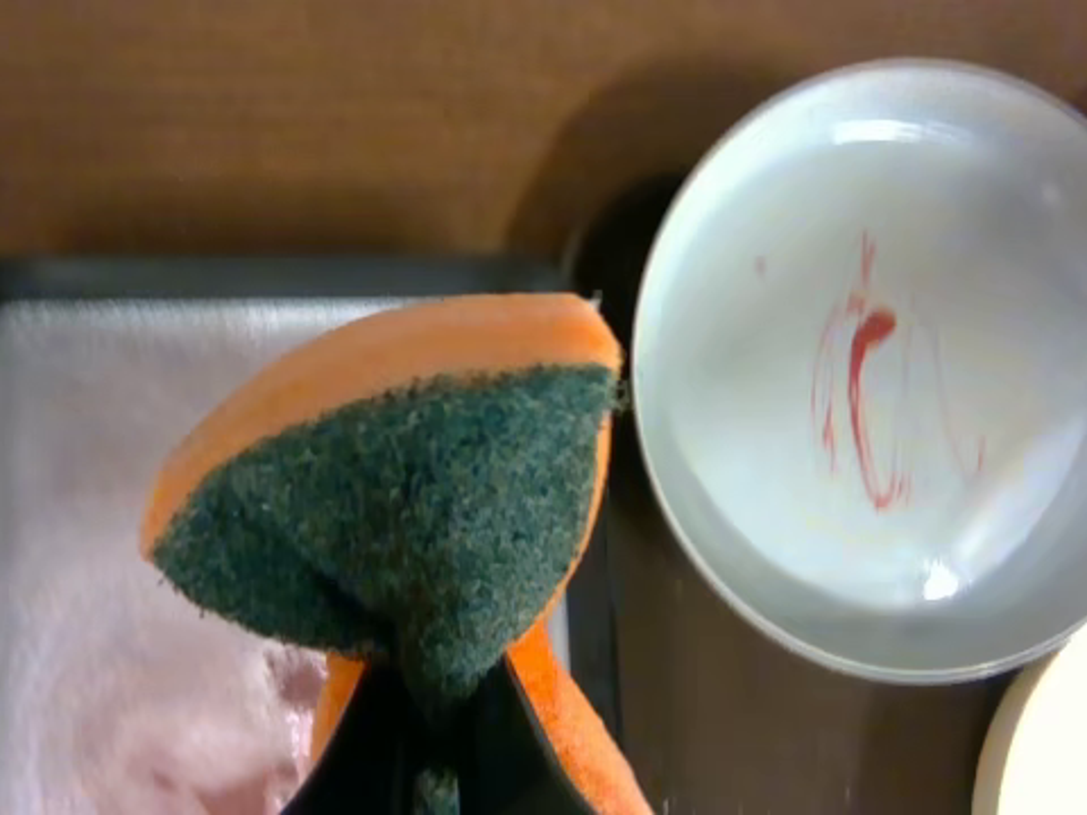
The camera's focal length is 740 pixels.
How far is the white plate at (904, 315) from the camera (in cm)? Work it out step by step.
True span ≈ 19.6 cm
Opposite edges: (900, 62), (900, 680)
Apparent span = 680 - 62 = 618 px
Distance = focal length × true span / apparent span = 740 × 19.6 / 618 = 23.5 cm
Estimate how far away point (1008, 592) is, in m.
0.25
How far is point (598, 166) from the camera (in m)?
0.26
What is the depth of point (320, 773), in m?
0.06
